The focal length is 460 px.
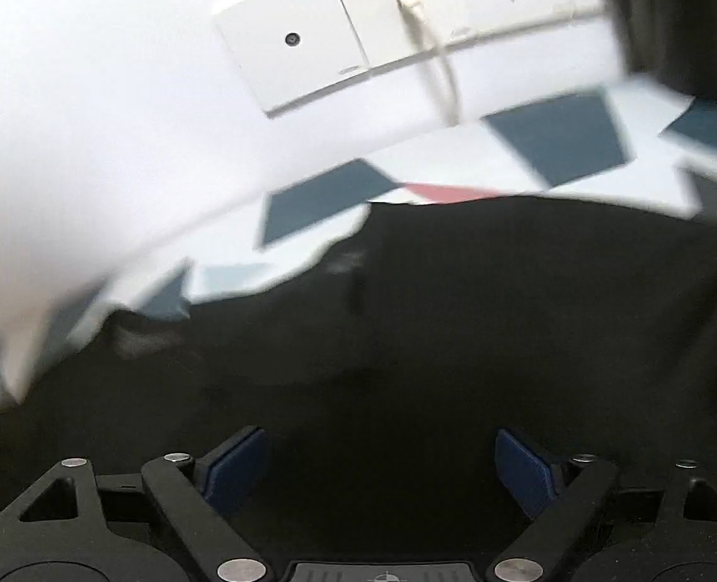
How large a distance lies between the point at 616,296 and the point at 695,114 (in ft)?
0.659

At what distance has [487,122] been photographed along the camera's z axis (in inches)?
12.95

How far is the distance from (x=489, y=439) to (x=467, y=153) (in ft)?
0.697

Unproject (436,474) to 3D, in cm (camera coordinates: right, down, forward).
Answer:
(2.7, 6.3, 15.4)

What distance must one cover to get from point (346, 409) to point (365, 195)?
0.170 meters

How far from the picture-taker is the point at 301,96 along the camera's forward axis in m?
0.321

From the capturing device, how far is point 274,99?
0.320 metres

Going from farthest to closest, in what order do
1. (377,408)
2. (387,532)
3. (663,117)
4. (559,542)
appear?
(663,117) → (377,408) → (387,532) → (559,542)

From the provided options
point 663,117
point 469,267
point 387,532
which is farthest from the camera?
point 663,117

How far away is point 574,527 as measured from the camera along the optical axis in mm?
62

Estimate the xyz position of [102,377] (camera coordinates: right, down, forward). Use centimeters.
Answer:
(-16.2, 5.2, 26.6)

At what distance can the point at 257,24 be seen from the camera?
28.2 cm

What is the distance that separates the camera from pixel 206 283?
313mm

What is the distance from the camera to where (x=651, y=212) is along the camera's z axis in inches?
8.01

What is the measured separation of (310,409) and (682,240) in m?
0.184

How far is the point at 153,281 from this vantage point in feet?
1.140

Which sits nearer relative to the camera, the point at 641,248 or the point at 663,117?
the point at 641,248

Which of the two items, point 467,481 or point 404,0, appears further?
point 404,0

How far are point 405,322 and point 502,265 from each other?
0.051 m

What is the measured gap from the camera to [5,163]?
0.309 m

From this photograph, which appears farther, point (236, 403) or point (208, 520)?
point (236, 403)

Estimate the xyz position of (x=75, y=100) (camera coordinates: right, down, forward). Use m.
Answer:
(-0.215, -0.147, 0.293)

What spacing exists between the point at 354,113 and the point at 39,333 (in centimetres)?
34.7
